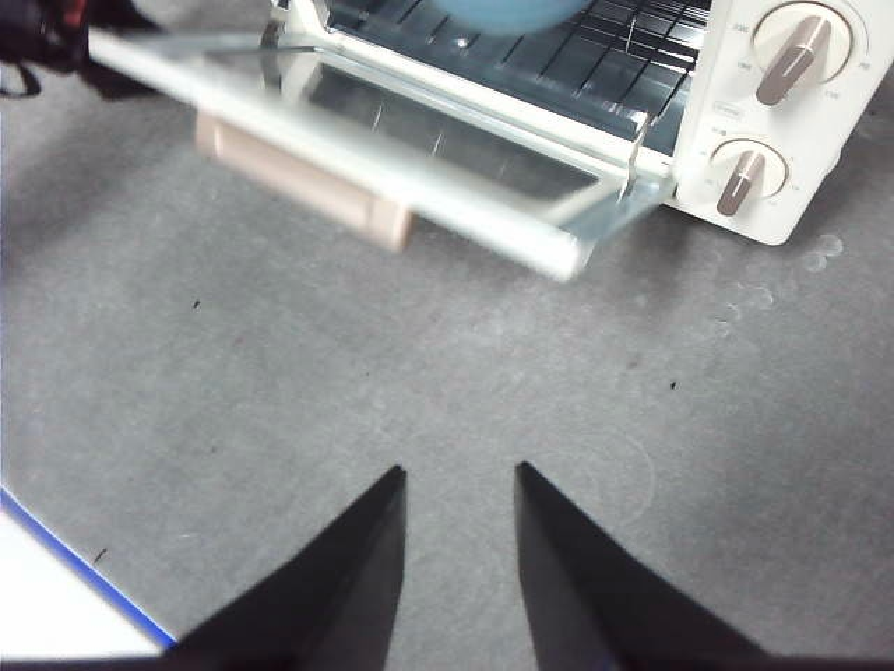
Q: How much must you move, and which ways, to put your fingers on the beige handle at [370, 215]? [mm] Format: JSON Use signs: + is left and down and forward.
A: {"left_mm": 39, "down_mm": -20, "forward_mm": 172}
